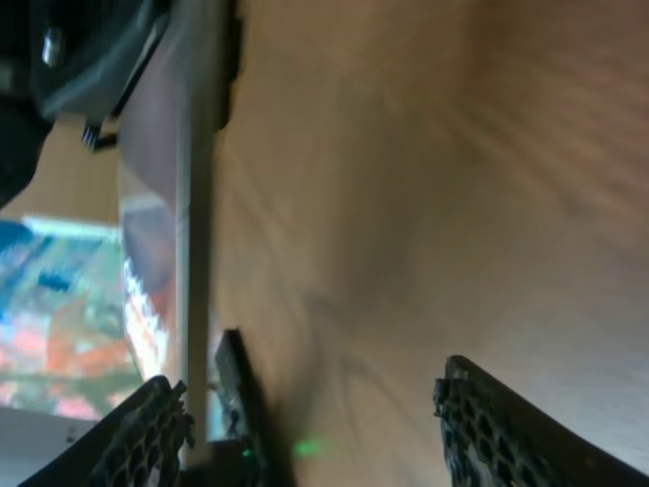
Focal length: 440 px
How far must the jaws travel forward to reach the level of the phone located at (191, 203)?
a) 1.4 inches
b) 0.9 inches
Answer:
b)
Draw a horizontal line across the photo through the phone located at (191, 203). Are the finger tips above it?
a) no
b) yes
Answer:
a)
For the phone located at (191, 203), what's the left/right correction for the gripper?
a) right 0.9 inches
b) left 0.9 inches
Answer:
b)
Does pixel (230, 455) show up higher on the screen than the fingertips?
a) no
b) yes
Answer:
a)
